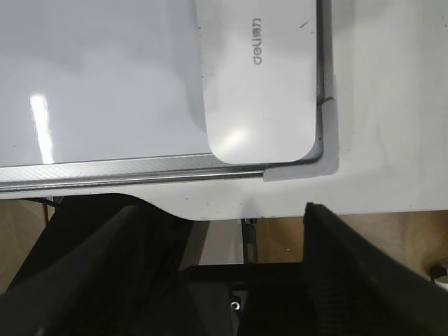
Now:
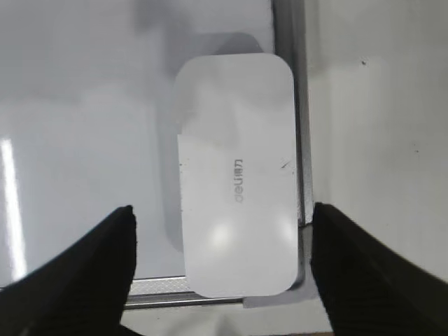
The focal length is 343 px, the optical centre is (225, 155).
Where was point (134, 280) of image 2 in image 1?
[160, 159]
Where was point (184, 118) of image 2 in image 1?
out of view
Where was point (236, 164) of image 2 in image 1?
[254, 23]
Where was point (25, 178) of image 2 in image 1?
[53, 60]
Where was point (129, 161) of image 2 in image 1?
[150, 41]
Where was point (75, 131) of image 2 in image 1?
[97, 10]
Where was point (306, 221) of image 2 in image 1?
[326, 96]
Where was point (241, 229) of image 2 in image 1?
[260, 93]
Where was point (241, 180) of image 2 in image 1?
[259, 41]
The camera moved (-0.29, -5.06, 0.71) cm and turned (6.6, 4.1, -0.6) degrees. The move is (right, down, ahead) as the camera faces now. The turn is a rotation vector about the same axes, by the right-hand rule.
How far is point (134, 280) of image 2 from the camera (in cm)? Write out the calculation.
Same point in image 1: (160, 159)
Lens distortion: small
Corrected for the turn = (160, 159) rotated by (-6.6, -4.1, 0.6) degrees = (133, 198)
Parallax in y = 198 - 280 = -82 px
Pixels from centre = 198 - 155 = 43 px
Depth = (focal length × move down - pixels from centre × move ahead) / parallax = (343 × (-5.06) - 43 × 0.71) / (-82) = (-1735.58 - 30.53) / (-82) = -1766.11 / (-82) = 21.5 cm
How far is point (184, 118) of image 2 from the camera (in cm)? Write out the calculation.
Same point in image 1: out of view, so can't triangulate
Estimated depth ≈ 17.7 cm
